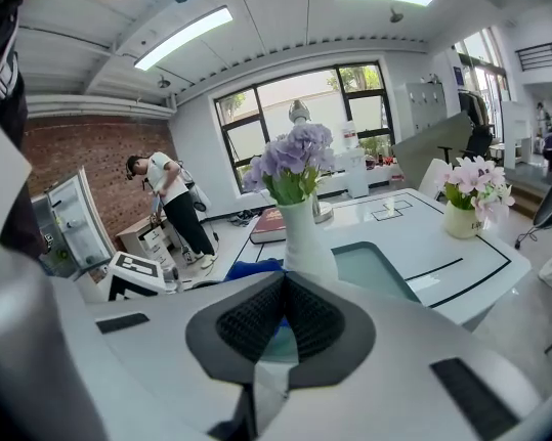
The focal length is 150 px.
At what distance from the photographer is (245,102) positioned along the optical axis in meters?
2.600

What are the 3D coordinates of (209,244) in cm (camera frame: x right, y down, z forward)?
(-89.7, 33.0, 204.2)

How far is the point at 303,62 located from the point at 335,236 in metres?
3.203

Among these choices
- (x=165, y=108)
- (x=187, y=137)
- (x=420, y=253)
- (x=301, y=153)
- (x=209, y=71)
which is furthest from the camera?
(x=187, y=137)

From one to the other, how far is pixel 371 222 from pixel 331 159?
15.85 inches

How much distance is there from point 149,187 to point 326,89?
3807mm

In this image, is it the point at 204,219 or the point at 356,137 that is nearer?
the point at 356,137

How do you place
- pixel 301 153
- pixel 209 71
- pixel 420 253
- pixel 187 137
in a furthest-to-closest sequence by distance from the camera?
pixel 187 137 → pixel 209 71 → pixel 420 253 → pixel 301 153

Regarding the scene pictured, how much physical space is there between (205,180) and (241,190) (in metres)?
0.824

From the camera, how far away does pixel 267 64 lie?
192.5 centimetres

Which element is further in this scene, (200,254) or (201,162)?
(201,162)

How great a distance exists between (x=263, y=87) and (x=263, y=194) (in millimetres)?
2221

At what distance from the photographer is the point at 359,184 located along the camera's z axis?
240.2cm

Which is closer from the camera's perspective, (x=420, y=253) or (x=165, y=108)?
(x=420, y=253)

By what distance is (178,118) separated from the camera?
2.663 metres

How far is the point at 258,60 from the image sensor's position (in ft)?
6.244

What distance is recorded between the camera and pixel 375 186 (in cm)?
262.2

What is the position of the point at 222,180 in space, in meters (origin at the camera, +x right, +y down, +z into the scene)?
(-1.139, -0.824, 3.139)

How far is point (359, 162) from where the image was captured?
2.215m

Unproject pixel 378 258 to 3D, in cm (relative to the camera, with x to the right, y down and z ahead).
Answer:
(24.3, 9.8, 32.8)

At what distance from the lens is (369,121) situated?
2.408 meters

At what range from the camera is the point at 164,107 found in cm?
218.8

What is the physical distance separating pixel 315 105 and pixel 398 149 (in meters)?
1.768
